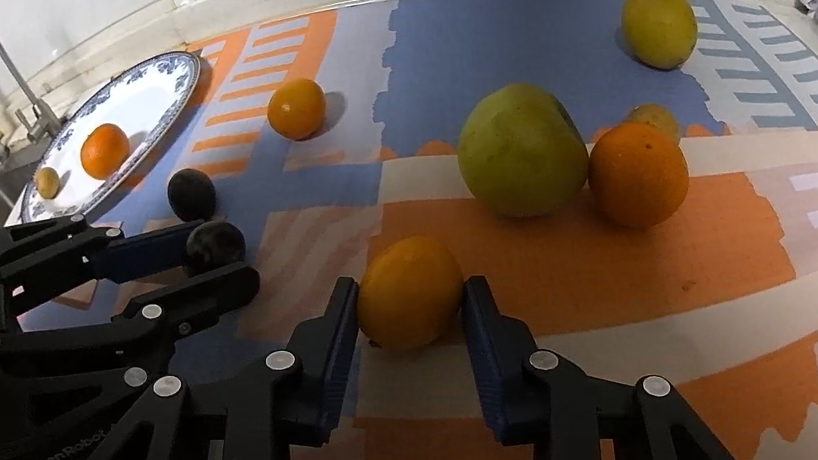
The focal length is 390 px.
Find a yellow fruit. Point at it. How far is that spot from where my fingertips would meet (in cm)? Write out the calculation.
Where the fingertips would meet: at (413, 290), depth ≈ 12.9 cm
Yellow fruit: at (413, 285), depth ≈ 10.6 cm
Forward = object depth - fingertip depth = 10.6 - 12.9 = -2.3 cm
Right of the fingertips ≈ 0.0 cm
Down from the fingertips ≈ -0.8 cm
Straight-line distance = √(forward² + right² + down²) = √((-2.3)² + 0.0² + (-0.8)²) = 2.4 cm
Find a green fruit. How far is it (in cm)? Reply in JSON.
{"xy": [521, 149], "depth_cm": 11.7}
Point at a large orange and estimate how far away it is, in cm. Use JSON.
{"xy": [640, 177], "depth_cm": 11.4}
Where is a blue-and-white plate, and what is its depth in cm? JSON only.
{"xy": [152, 92], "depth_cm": 28.3}
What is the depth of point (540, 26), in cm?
23.7
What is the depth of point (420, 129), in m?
0.19
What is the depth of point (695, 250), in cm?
12.0
